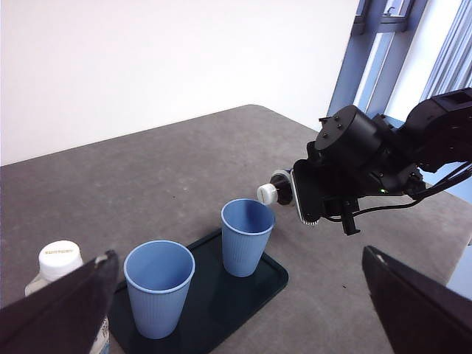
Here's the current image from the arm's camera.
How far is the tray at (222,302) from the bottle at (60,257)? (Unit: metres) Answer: about 0.290 m
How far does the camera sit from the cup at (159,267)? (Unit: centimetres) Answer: about 44.9 cm
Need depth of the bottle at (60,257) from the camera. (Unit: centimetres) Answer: about 27.2 cm
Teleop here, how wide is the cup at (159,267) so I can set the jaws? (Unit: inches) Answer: about 2.9 in
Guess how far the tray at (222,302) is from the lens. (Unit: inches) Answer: about 20.0 in
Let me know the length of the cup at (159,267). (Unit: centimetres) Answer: about 12.1 cm
